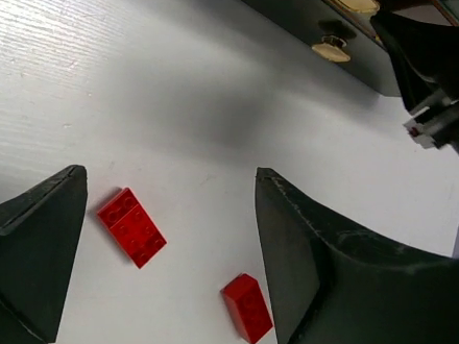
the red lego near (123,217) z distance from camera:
32.0 cm
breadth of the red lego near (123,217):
3.1 cm
